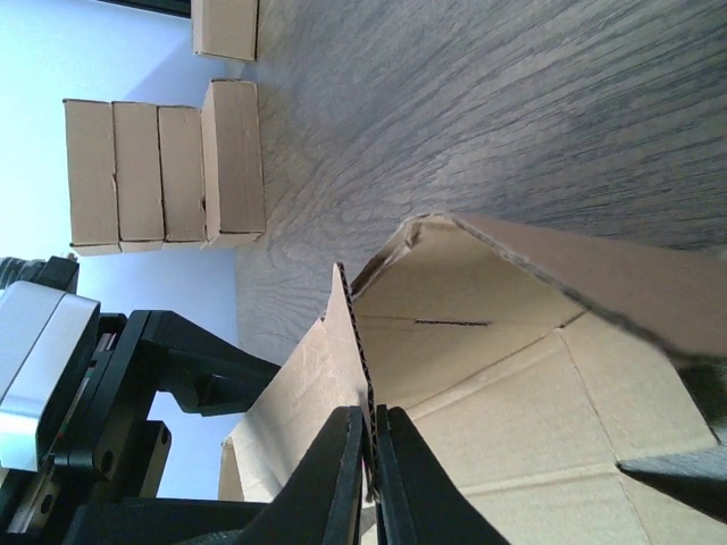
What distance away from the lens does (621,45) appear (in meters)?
0.136

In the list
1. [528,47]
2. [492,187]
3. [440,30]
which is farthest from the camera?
[440,30]

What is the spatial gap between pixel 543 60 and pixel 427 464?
15.5 centimetres

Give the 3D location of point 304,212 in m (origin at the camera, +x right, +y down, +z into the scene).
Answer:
(-0.051, -0.054, 0.399)

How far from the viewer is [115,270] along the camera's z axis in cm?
68.3

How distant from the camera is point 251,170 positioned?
518 millimetres

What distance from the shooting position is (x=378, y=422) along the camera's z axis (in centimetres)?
8.3

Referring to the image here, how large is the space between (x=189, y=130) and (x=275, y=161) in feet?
0.627

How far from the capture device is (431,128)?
227 mm

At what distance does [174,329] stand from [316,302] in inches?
7.71

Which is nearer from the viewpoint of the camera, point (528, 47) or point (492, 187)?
point (528, 47)

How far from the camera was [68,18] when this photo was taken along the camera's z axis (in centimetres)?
67.2

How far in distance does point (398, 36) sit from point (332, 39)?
10.1 centimetres

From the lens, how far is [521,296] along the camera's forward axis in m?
0.132

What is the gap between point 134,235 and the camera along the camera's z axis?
1.819 feet

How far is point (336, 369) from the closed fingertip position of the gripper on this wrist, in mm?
31

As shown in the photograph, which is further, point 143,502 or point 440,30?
point 440,30

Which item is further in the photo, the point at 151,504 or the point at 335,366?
the point at 151,504

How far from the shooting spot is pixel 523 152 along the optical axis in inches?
6.81

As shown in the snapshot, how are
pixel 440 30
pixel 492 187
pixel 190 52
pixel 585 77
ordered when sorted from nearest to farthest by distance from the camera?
pixel 585 77 < pixel 492 187 < pixel 440 30 < pixel 190 52

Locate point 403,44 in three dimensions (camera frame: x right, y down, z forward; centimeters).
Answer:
(2.4, -12.6, 24.5)

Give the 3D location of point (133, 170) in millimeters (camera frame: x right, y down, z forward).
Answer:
(-289, -129, 558)

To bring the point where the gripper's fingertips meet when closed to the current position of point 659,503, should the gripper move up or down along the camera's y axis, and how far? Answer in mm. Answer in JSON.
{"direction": "down", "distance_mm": 35}

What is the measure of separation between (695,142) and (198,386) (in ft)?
0.701

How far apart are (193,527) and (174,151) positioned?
0.530 metres

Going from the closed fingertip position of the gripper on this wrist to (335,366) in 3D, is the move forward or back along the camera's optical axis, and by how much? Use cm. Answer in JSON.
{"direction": "forward", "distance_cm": 3.0}

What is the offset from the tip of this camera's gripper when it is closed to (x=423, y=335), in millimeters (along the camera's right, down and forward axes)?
(19, -14, 52)
